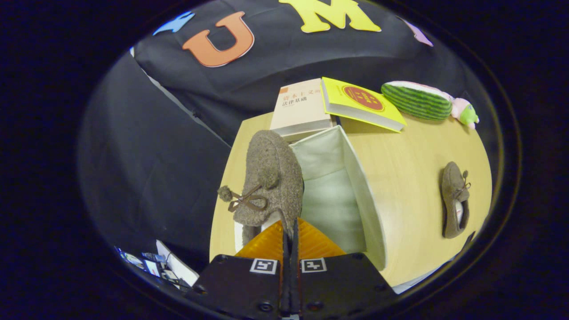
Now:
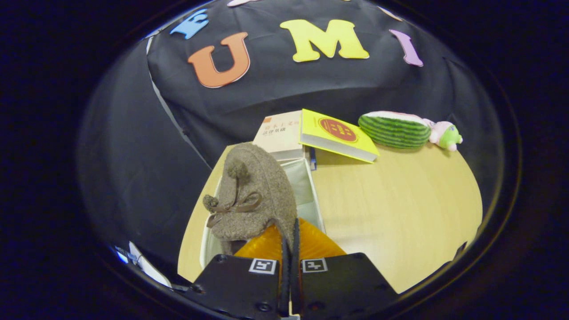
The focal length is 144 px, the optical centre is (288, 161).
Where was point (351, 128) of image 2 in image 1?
[376, 96]
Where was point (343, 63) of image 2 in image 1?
[356, 34]
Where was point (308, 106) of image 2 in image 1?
[326, 73]
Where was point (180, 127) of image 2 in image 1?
[189, 111]
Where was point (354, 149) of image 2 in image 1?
[382, 118]
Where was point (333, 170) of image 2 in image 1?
[361, 138]
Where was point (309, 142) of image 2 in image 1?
[336, 111]
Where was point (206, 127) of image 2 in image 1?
[217, 106]
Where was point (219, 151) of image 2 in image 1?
[235, 127]
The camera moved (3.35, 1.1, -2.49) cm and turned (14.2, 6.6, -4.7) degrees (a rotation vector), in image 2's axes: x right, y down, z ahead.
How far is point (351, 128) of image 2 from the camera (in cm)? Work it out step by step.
Same point in image 1: (376, 96)
Lens distortion: too large to triangulate
Estimated depth ≈ 48.4 cm
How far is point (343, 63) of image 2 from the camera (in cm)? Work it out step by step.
Same point in image 1: (356, 34)
Lens distortion: too large to triangulate
Estimated depth ≈ 45.7 cm
